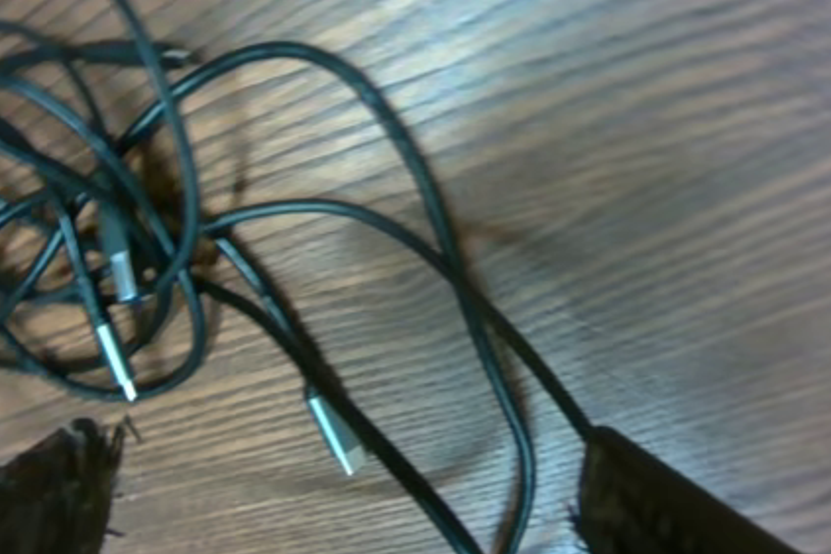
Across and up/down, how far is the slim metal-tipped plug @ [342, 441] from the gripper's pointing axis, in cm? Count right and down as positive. [-0.4, 7.5]
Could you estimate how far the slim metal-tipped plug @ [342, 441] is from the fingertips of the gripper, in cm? 11.2
